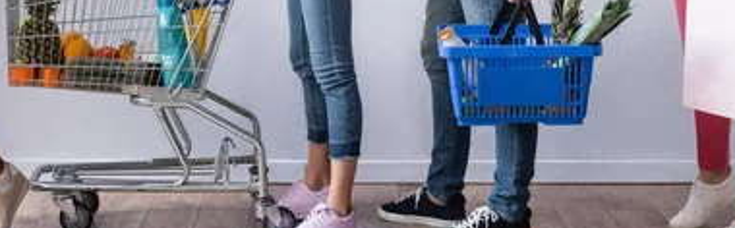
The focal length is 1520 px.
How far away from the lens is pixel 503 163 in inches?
145

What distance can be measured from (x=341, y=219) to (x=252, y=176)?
1.23ft

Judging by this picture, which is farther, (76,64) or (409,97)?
(409,97)

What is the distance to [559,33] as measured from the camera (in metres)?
3.51

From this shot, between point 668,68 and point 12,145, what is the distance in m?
1.98

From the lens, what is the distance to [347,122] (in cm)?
364

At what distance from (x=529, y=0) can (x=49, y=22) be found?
113 centimetres

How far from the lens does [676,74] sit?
15.0 ft

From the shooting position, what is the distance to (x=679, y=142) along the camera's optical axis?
4631mm

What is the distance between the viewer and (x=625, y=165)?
462cm

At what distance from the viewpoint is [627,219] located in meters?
4.12

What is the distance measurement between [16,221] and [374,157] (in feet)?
3.69

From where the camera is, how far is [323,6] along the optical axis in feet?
11.6

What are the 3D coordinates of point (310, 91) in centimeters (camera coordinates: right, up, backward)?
(-15, 6, -393)

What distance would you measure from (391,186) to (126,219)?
0.88 m

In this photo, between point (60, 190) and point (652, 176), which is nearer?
point (60, 190)

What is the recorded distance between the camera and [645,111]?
15.1 feet

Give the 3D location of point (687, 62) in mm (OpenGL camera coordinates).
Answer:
(762, 122, -3642)

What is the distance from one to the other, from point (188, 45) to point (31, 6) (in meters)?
0.38

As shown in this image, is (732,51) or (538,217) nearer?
(732,51)

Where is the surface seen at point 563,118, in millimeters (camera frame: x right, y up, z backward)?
(439, -11, -3419)
